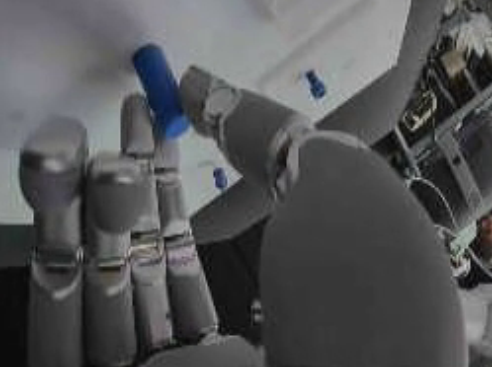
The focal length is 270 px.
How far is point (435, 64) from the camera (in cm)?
102.5
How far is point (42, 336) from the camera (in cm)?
6.6
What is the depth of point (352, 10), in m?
0.17
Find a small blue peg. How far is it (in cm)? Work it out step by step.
Pixel: (161, 91)
Opposite edges: (144, 44), (177, 139)
Apparent span = sqrt((177 - 144)**2 + (139 - 44)**2) = 101 px
Physical span ~ 4.4 cm
Depth = focal length * physical span / apparent span = 270 * 4.4 / 101 = 11.8 cm
